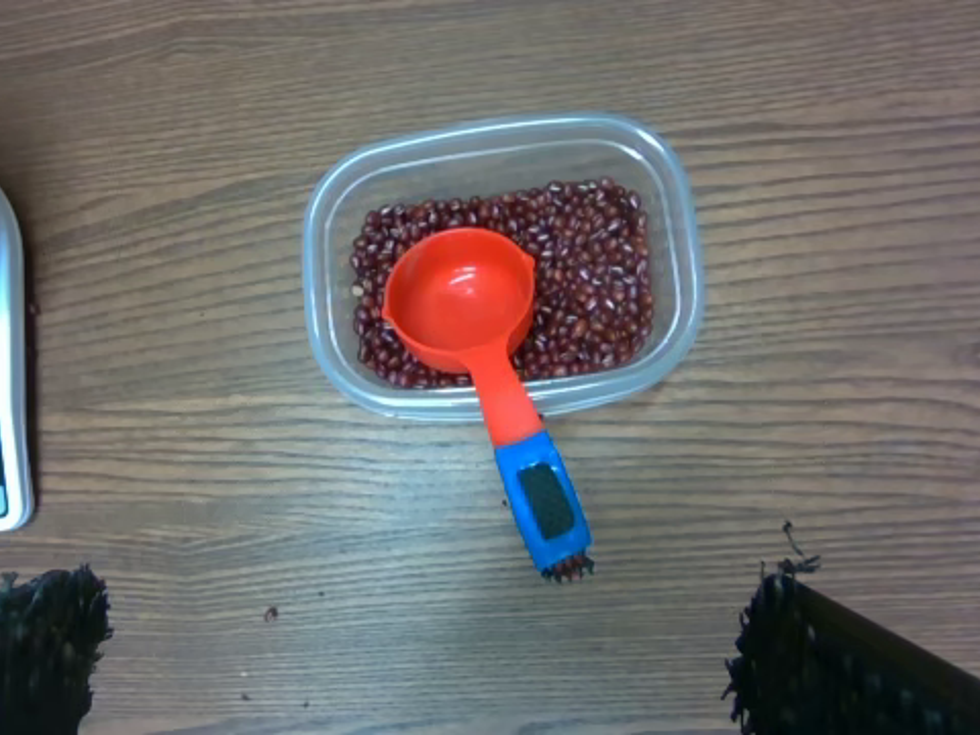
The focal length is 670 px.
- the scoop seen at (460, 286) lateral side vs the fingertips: Right
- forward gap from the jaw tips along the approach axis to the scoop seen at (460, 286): 22.1 cm
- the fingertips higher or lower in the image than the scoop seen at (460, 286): Lower
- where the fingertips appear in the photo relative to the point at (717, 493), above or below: Below
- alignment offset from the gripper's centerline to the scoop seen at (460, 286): Right 1.3 cm; down 2.3 cm
